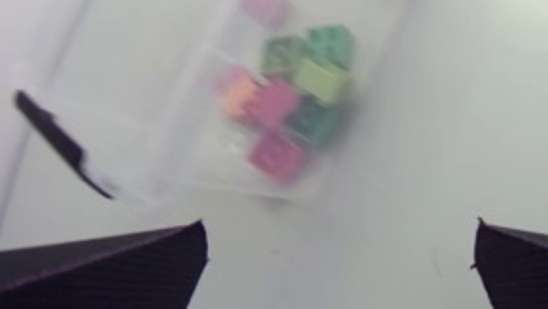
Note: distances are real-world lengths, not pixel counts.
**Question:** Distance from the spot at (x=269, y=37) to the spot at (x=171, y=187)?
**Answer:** About 3.2 inches, straight-line.

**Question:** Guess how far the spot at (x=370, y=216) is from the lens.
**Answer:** About 11.7 inches from the camera.

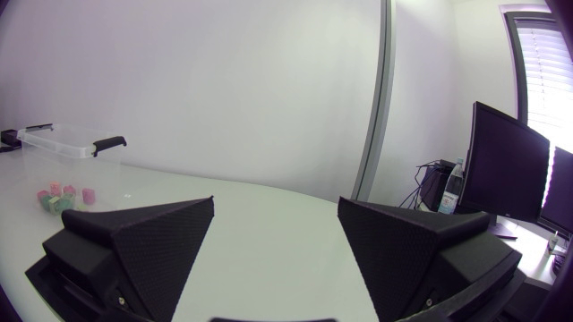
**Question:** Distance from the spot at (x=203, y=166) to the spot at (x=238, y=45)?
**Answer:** About 19.8 inches, straight-line.

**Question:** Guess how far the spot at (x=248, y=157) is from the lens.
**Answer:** About 32.1 inches from the camera.

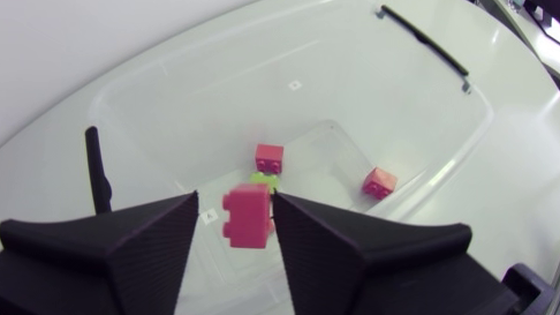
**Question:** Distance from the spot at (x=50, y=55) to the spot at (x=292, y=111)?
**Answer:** About 18.1 inches, straight-line.

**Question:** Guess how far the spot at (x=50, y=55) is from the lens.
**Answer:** About 12.6 inches from the camera.

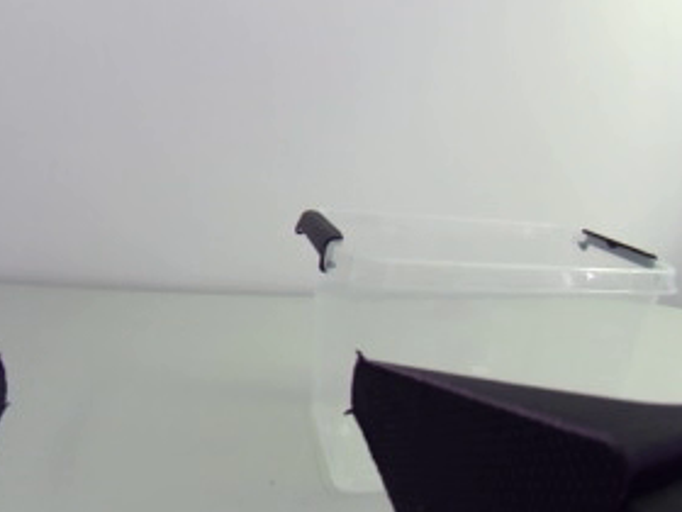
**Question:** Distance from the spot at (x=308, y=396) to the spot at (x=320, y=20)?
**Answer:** About 20.8 inches, straight-line.

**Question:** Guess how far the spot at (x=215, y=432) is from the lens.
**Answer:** About 17.0 inches from the camera.

